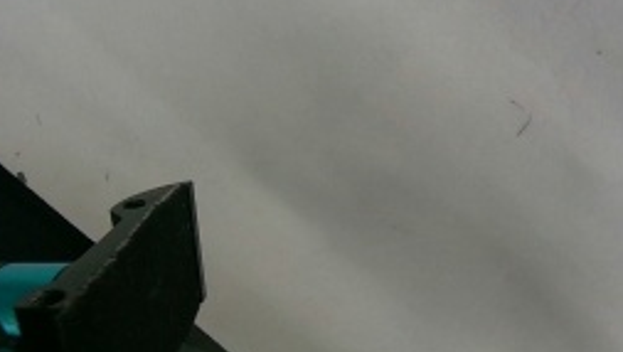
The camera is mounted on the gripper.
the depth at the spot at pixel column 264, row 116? Around 128mm
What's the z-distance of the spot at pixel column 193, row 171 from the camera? Around 135mm
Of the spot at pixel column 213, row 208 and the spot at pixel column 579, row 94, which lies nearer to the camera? The spot at pixel column 579, row 94
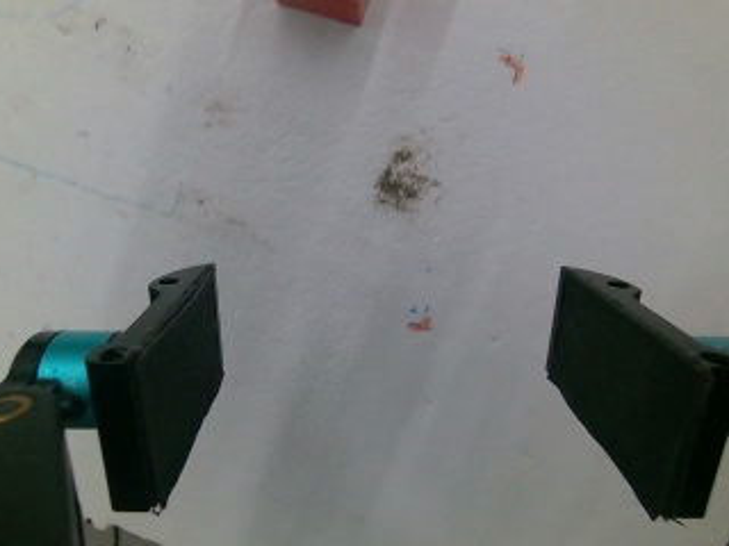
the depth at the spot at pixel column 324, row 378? Around 192mm
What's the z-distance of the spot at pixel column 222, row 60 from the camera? Around 178mm
